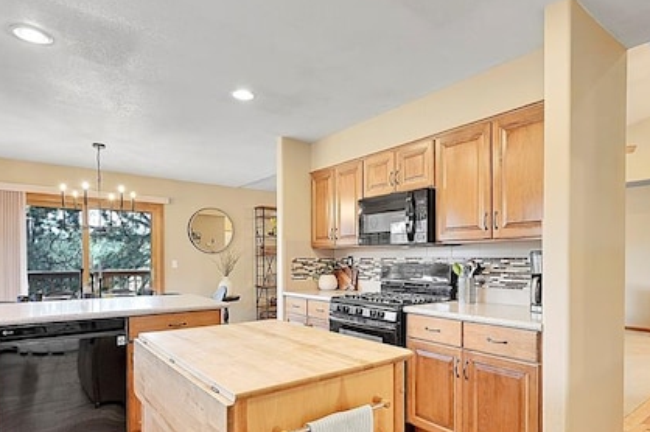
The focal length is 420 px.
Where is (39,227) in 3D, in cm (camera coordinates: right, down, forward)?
(-383, 20, 583)

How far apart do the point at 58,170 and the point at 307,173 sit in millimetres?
3675

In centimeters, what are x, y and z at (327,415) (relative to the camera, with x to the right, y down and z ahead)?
(1, 63, 126)

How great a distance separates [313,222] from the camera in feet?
14.9

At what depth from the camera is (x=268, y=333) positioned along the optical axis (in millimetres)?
1847

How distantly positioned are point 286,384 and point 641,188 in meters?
7.71

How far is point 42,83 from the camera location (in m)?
3.16

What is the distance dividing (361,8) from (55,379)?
8.78 ft

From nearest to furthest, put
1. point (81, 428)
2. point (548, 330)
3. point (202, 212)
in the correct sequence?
1. point (548, 330)
2. point (81, 428)
3. point (202, 212)

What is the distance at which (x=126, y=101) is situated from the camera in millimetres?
3526

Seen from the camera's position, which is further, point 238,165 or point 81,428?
point 238,165

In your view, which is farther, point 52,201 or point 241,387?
point 52,201

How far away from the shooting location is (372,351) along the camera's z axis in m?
1.50

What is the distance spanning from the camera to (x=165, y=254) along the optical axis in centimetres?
674

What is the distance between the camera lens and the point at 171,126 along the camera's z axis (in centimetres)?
419

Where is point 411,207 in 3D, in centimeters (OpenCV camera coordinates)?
(70, -5, 336)

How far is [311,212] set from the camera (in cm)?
458

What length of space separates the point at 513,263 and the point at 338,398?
219 centimetres

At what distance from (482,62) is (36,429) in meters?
3.51

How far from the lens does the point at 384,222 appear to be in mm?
3637

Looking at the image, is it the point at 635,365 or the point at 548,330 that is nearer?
the point at 548,330

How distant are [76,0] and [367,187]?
245cm

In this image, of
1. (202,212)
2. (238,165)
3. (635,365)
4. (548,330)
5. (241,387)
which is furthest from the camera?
(202,212)
